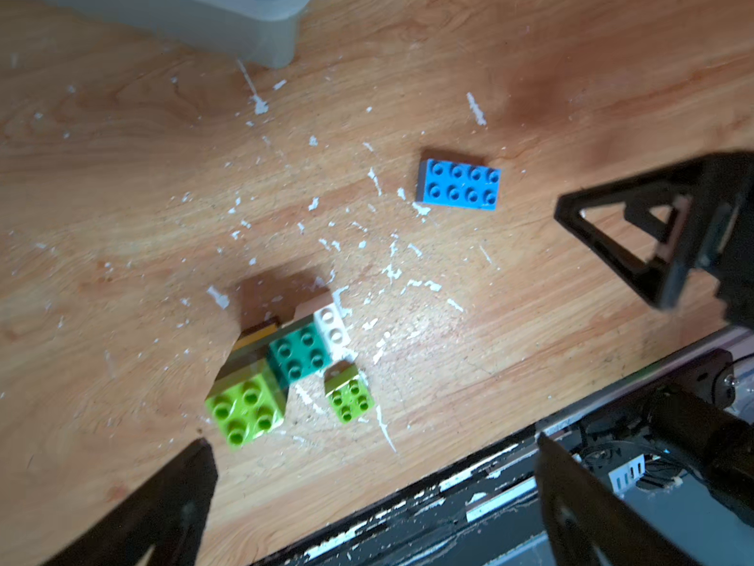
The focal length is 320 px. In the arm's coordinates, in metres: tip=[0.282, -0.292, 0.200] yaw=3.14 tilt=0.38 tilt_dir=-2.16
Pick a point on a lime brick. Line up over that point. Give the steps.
Lime brick: at (346, 389)
Where the gripper would land: (327, 313)
Offset right in the image ≈ 0.016 m
Offset up in the image ≈ -0.068 m
Image right, in the arm's axes = (cos(yaw), sin(yaw)) = (cos(3.14), sin(3.14)) = (-1.000, 0.002)
Image up, in the arm's axes = (-sin(yaw), cos(yaw)) = (-0.002, -1.000)
Move = offset right * image right + offset up * image up = 0.016 * (-1.000, 0.002) + (-0.068) * (-0.002, -1.000) = (-0.016, 0.068) m
Target = tip + move = (0.282, -0.292) + (-0.016, 0.068) = (0.266, -0.224) m
Length of the move = sqrt((-0.016)^2 + 0.068^2) = 0.070 m
Lined up before the move (within 0.02 m)? 0.070 >= 0.02, so no
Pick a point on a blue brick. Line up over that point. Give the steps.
Blue brick: at (452, 185)
Where the gripper would land: (327, 313)
Offset right in the image ≈ 0.103 m
Offset up in the image ≈ 0.087 m
Image right, in the arm's axes = (cos(yaw), sin(yaw)) = (cos(3.14), sin(3.14)) = (-1.000, 0.002)
Image up, in the arm's axes = (-sin(yaw), cos(yaw)) = (-0.002, -1.000)
Move = offset right * image right + offset up * image up = 0.103 * (-1.000, 0.002) + 0.087 * (-0.002, -1.000) = (-0.103, -0.087) m
Target = tip + move = (0.282, -0.292) + (-0.103, -0.087) = (0.179, -0.379) m
Length of the move = sqrt((-0.103)^2 + (-0.087)^2) = 0.135 m
Lined up before the move (within 0.02 m)? 0.135 >= 0.02, so no
